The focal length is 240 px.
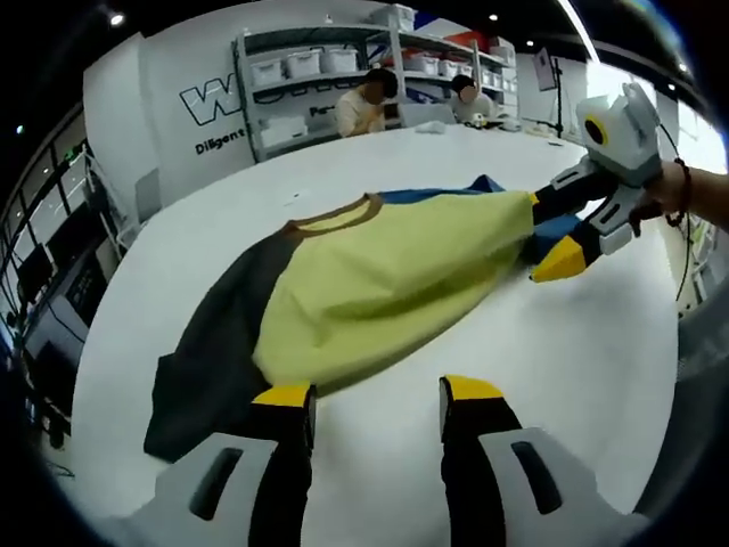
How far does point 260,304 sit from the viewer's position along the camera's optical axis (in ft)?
0.646

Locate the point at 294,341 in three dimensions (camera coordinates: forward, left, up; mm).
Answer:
(159, 53, -48)

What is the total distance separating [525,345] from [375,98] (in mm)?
1624

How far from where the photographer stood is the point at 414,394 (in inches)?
5.10

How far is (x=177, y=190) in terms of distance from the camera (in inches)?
67.99

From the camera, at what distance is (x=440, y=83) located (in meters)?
2.733

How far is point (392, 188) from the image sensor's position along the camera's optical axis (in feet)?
1.257

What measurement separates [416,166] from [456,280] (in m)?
0.377

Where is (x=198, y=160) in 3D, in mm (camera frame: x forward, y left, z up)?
(1753, 1693, 1119)

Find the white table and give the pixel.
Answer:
(570, 376)

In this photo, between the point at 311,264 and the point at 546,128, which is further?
the point at 546,128

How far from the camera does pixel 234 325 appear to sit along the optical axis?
0.177 metres

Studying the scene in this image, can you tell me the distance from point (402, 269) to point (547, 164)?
2.163ft

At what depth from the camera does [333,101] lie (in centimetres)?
224.1

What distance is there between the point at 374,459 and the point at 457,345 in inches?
3.59

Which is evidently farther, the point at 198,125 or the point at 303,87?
the point at 303,87

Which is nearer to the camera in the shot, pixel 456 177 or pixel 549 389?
pixel 549 389

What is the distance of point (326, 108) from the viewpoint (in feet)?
7.375
